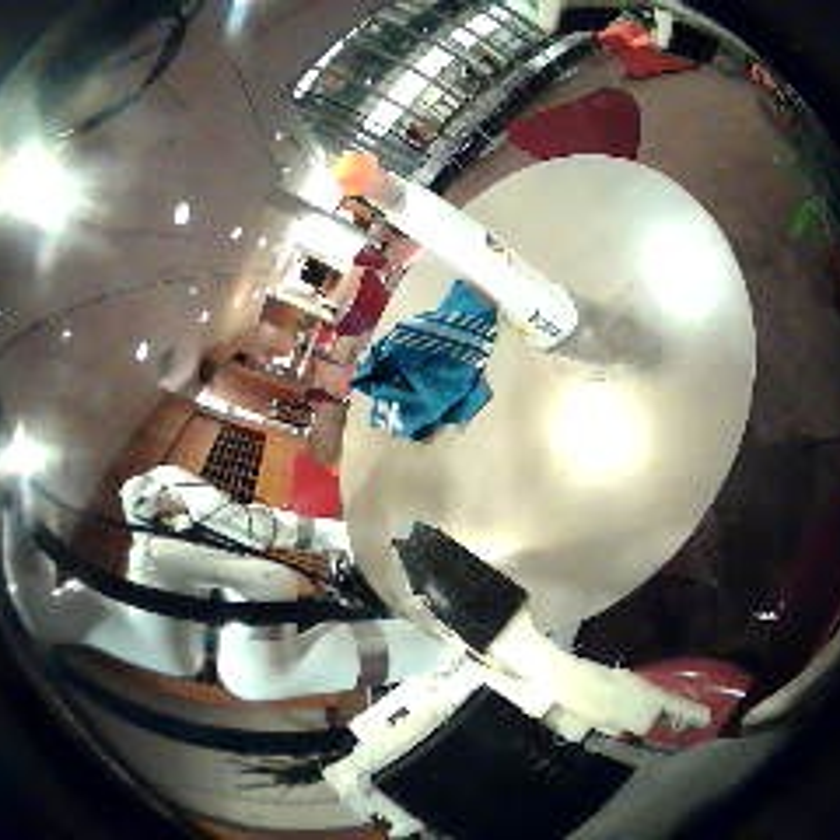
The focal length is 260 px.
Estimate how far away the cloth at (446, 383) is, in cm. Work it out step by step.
Real size ≈ 17.1 cm
Edges: (401, 323), (472, 418)
Size in pixels = sqrt((472 - 401)^2 + (418 - 323)^2) = 119 px
Depth = focal length * real size / size in pixels = 260 * 17.1 / 119 = 37.4 cm
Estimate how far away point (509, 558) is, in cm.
25.5
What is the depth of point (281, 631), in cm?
23.4
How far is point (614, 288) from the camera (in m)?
0.237
